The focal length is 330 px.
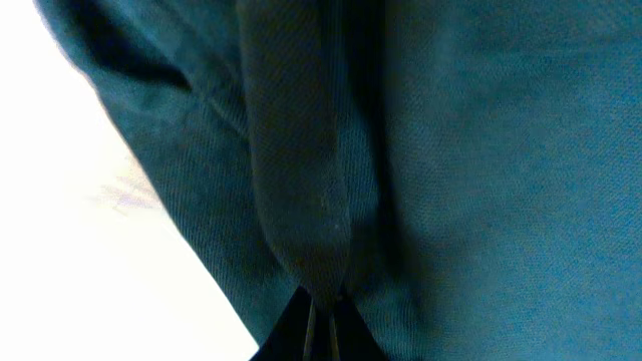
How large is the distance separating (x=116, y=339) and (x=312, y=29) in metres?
0.122

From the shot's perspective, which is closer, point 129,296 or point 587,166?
point 587,166

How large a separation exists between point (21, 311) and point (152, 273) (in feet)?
0.173

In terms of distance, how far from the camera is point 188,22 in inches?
3.50

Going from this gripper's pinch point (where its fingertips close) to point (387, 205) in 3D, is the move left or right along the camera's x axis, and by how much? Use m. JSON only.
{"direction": "right", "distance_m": 0.022}

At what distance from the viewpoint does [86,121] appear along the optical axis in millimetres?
94

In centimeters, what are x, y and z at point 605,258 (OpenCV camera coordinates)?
(8.2, 2.2, 9.3)

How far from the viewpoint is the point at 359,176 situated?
100mm

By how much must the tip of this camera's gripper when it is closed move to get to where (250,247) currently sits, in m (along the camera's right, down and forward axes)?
(-0.022, -0.013, 0.007)

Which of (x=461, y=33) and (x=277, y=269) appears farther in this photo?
(x=277, y=269)

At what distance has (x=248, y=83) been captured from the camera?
9.0 cm

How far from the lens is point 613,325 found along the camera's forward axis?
99mm

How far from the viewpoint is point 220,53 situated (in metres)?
0.091

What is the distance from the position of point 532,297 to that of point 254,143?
96 millimetres

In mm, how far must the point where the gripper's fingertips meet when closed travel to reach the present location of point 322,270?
8

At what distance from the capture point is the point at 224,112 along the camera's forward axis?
0.314 ft

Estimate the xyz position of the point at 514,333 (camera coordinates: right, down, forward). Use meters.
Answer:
(0.062, 0.049, 0.103)

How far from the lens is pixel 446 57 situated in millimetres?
86

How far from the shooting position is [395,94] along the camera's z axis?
9.1 cm

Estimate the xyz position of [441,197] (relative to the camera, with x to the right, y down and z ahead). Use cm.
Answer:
(3.5, 0.5, 9.5)

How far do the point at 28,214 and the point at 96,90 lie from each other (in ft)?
0.155

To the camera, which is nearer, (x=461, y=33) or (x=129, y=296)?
(x=461, y=33)

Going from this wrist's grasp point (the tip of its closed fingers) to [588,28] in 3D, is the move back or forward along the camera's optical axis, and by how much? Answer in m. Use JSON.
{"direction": "back", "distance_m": 0.018}

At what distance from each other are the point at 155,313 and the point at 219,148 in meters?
0.061

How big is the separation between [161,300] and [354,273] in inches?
2.57
